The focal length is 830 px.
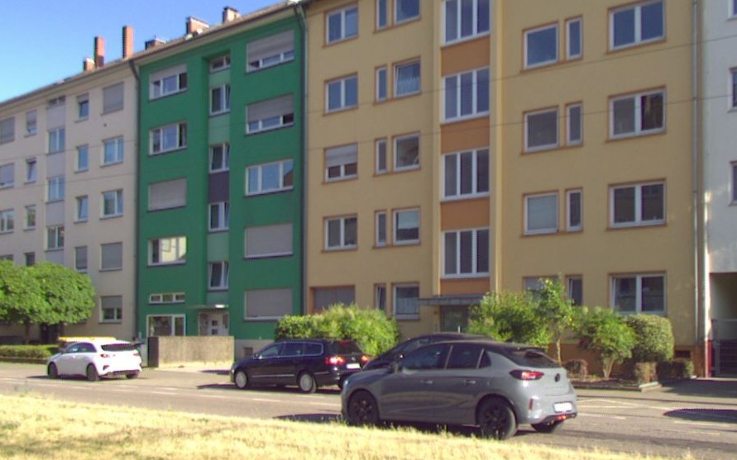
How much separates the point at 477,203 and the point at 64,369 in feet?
53.2

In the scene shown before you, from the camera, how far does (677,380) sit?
2323 cm

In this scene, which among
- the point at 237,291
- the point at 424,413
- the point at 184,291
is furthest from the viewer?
the point at 184,291

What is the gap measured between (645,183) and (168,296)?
79.9 feet

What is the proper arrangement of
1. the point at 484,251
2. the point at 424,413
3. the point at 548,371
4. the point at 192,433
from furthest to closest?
the point at 484,251 → the point at 424,413 → the point at 548,371 → the point at 192,433

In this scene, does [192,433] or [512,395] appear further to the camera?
[512,395]

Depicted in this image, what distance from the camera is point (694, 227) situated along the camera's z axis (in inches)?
1004

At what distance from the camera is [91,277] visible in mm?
45474

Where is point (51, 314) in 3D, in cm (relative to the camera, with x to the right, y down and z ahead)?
(-1585, 413, 4101)

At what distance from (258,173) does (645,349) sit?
20.1 metres

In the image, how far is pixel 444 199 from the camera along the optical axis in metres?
31.1

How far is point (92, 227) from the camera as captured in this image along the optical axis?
45.8 m

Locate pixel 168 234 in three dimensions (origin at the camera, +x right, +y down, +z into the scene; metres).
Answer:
(-10.05, 0.26, 41.56)

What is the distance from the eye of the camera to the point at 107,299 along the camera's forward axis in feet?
146

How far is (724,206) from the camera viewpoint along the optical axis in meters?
25.0

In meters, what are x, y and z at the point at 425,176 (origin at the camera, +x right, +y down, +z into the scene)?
(2.18, -1.95, 31.96)

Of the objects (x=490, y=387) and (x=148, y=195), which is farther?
(x=148, y=195)

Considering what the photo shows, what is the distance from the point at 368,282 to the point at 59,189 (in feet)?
83.6

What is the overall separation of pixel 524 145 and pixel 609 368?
18739 millimetres

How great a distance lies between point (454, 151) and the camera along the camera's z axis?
102ft

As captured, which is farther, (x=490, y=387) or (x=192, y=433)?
(x=490, y=387)

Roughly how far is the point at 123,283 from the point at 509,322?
24657mm

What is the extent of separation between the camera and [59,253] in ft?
157
